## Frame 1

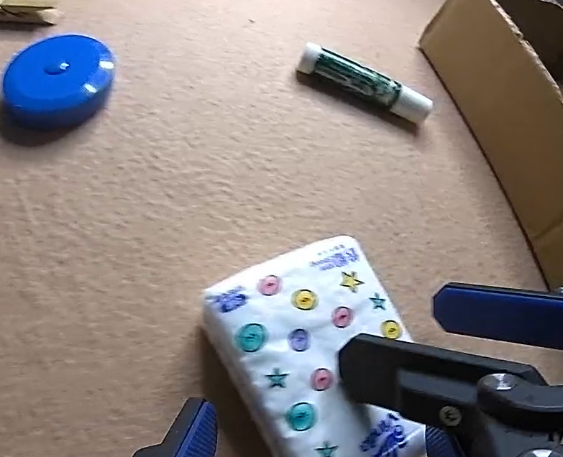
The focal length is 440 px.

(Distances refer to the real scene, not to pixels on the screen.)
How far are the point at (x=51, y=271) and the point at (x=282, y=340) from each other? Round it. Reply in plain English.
Roughly 8 cm in a straight line.
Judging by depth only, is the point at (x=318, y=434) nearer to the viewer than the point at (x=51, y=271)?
yes
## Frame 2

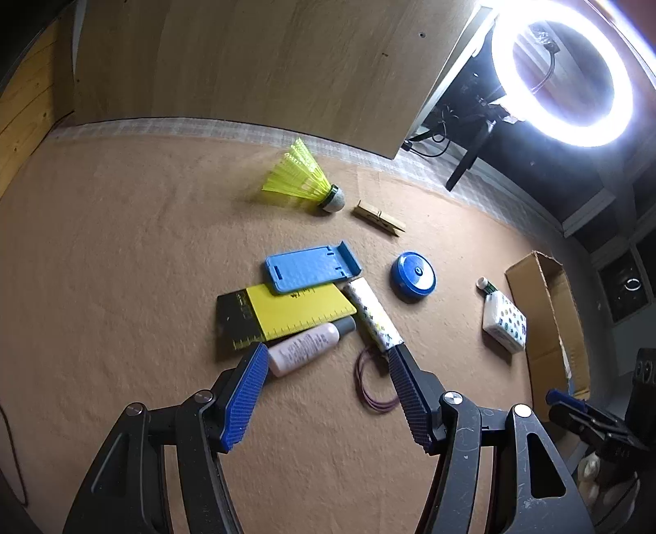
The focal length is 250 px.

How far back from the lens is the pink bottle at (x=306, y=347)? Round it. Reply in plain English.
Around 17 cm.
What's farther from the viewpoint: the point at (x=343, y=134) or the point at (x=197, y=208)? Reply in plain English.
The point at (x=343, y=134).
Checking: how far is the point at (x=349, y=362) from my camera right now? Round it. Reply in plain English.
19 cm, roughly.
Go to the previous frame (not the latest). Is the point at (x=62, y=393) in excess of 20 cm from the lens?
no
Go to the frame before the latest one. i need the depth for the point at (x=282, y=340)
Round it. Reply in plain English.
Close to 12 cm.
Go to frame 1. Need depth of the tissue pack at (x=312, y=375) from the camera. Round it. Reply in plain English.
The camera is 12 cm from the tissue pack at (x=312, y=375).
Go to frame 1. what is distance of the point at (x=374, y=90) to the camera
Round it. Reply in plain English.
Somewhere near 21 cm.
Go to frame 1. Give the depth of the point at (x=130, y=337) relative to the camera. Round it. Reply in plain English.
13 cm.
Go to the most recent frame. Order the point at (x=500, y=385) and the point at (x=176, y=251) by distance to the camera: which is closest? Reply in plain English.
Should be the point at (x=176, y=251).
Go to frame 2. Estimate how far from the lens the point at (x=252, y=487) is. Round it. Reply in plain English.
The depth is 13 cm.
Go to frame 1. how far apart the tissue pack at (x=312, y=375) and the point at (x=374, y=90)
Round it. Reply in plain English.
Roughly 15 cm in a straight line.
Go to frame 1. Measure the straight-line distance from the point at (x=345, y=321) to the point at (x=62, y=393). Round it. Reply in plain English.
They're about 9 cm apart.
